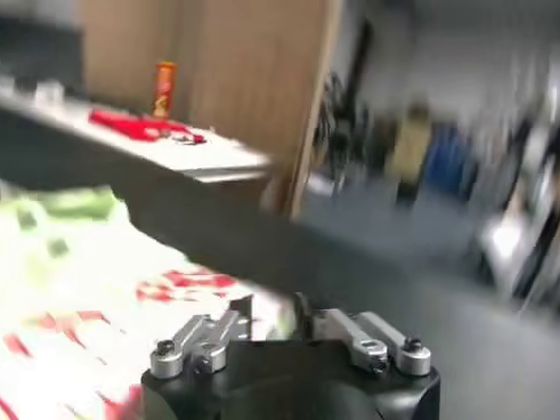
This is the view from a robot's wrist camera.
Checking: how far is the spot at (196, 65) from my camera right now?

about 1.434 m

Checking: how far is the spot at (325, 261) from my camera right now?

about 0.334 m

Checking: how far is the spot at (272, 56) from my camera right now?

about 1.365 m

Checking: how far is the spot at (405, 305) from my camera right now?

about 0.267 m

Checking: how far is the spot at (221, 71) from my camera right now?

about 1.425 m

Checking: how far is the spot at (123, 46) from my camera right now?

about 1.502 m

